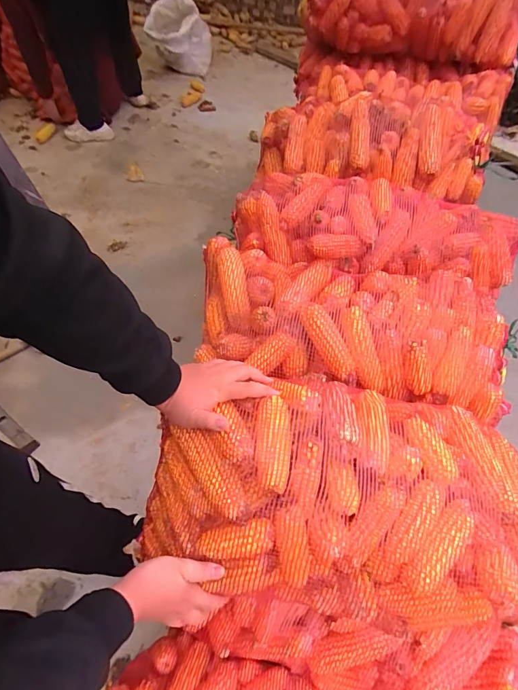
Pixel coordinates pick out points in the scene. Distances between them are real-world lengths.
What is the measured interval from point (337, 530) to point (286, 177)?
0.77 m

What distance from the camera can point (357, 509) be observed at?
49.9 centimetres

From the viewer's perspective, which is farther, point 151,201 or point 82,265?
point 151,201

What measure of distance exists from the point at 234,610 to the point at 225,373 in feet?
1.41

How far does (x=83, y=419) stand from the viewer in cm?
140.4

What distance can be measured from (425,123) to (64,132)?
202.2 cm

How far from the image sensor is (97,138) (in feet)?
7.09

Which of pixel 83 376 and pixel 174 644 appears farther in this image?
pixel 83 376

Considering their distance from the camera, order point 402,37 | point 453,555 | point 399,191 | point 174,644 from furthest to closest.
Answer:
1. point 402,37
2. point 399,191
3. point 174,644
4. point 453,555

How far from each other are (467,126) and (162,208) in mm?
1447

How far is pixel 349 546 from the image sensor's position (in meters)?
0.51

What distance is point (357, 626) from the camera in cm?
61.1

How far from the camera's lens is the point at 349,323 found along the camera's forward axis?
0.68 meters

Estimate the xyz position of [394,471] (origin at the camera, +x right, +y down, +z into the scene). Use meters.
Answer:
(0.187, 0.176, 0.515)

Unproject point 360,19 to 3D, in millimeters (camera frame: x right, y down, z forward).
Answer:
(321, -1015, 1266)

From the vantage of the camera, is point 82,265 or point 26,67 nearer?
point 82,265

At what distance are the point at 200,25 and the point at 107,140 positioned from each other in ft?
2.87

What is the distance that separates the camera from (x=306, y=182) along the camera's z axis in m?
0.88

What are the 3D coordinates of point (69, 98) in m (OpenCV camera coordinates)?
(-0.976, -1.272, 2.151)

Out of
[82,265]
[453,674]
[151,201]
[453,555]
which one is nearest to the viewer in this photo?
[82,265]

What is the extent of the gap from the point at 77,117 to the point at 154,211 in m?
0.69

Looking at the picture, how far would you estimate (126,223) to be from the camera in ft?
6.64

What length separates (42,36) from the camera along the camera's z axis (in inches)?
78.76
